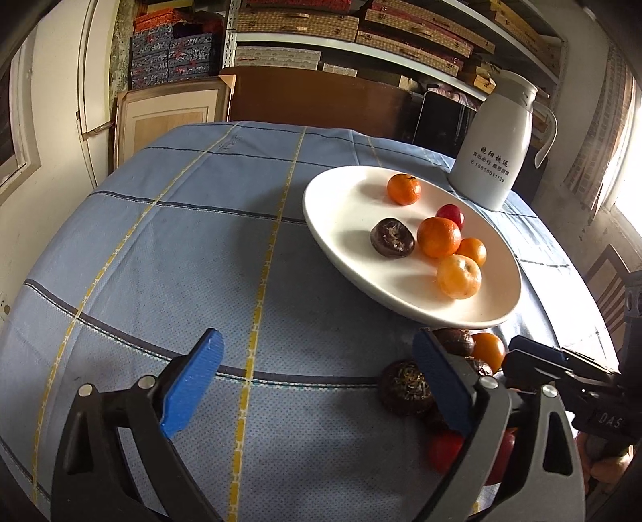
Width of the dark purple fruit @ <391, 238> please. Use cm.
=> Just about 4.0cm.
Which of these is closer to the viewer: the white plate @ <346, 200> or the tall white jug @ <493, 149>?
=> Should be the white plate.
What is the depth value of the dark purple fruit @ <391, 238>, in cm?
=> That's 21.7cm.
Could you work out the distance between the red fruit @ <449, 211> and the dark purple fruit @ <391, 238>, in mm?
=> I'd say 110mm.
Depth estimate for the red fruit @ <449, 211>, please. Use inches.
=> Depth: 10.4in.
